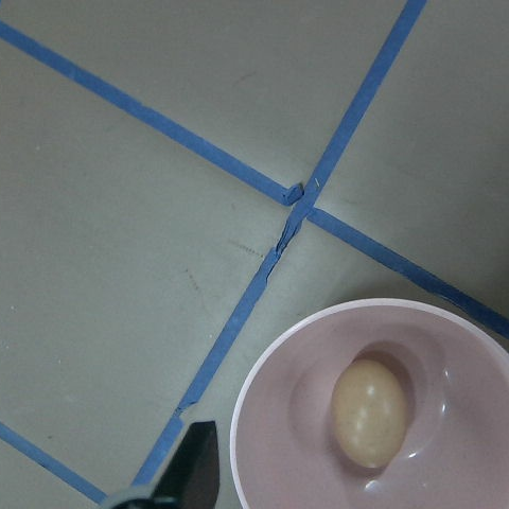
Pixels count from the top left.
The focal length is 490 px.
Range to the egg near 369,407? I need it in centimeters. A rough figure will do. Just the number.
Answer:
26
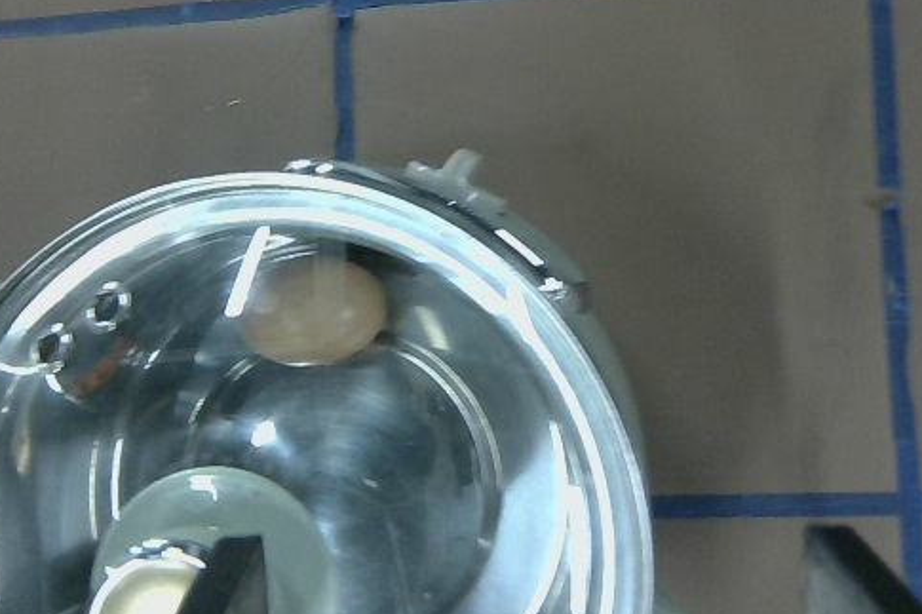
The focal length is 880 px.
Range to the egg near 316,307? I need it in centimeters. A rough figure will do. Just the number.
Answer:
34
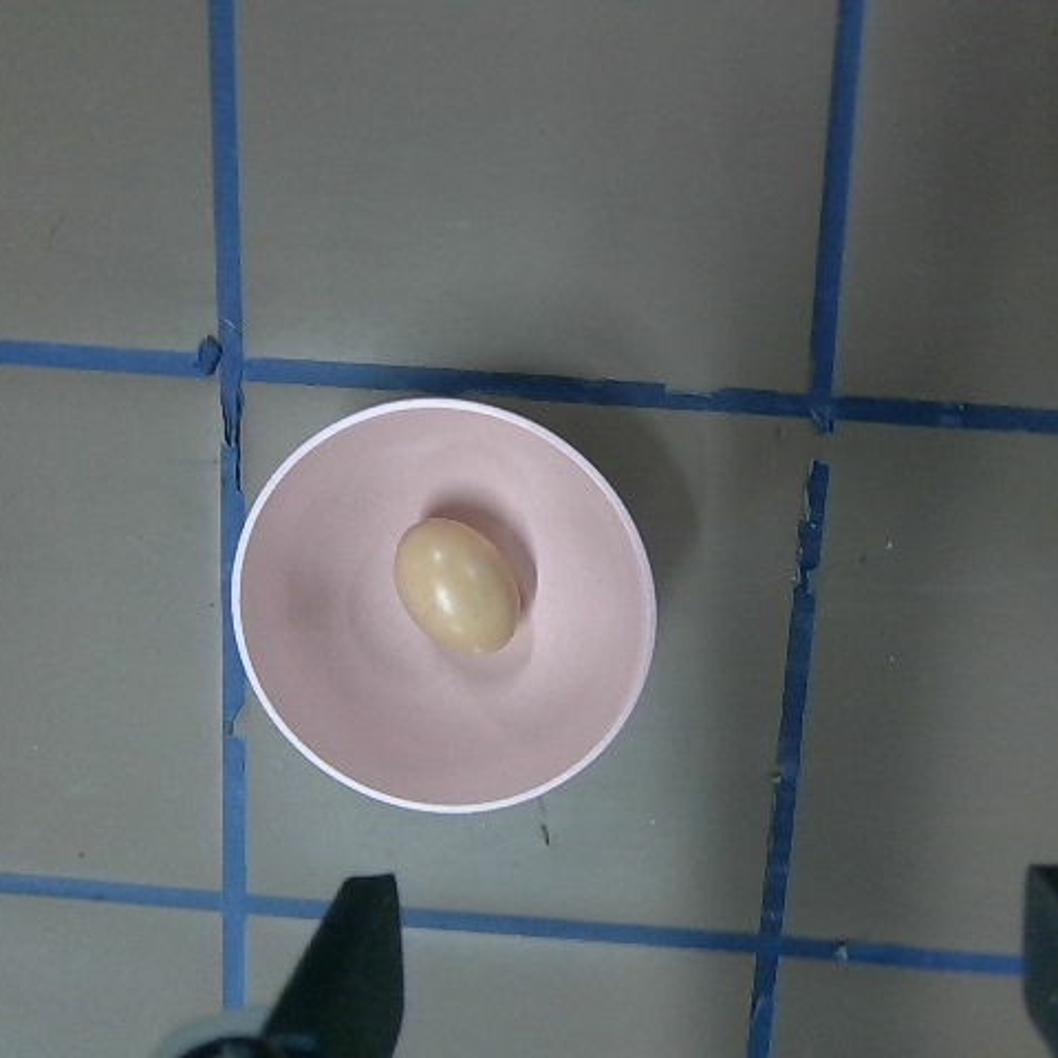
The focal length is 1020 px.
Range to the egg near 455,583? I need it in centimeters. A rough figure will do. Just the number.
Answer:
38
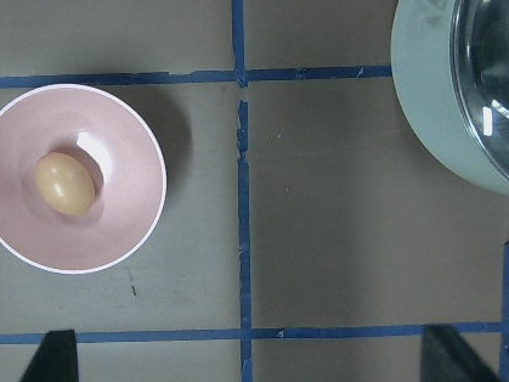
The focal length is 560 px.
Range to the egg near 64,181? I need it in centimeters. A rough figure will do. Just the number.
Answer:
48
